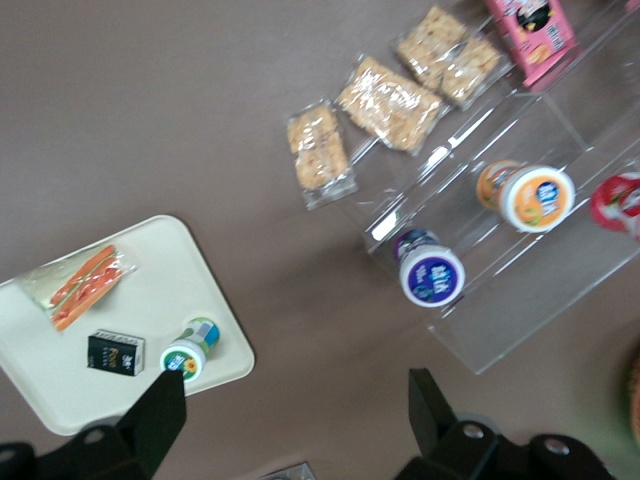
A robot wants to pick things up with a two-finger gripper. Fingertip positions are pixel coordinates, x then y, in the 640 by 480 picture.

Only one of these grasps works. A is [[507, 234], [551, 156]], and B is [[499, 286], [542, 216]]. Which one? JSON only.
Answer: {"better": "A", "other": "finger_hits_object"}

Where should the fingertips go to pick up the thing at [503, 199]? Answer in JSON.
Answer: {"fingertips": [[503, 232], [545, 154]]}

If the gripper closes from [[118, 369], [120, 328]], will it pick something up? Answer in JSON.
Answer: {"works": true}

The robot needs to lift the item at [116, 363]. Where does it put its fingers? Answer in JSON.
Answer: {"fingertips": [[129, 329], [146, 375]]}

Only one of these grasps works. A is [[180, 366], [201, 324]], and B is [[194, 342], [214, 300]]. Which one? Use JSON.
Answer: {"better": "A", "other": "finger_hits_object"}

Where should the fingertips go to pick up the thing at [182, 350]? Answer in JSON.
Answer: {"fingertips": [[162, 335], [221, 354]]}

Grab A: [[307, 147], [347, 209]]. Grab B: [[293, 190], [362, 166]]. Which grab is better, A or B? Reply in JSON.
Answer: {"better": "B", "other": "slips"}

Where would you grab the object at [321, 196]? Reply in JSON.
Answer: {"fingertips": [[287, 164], [352, 144]]}

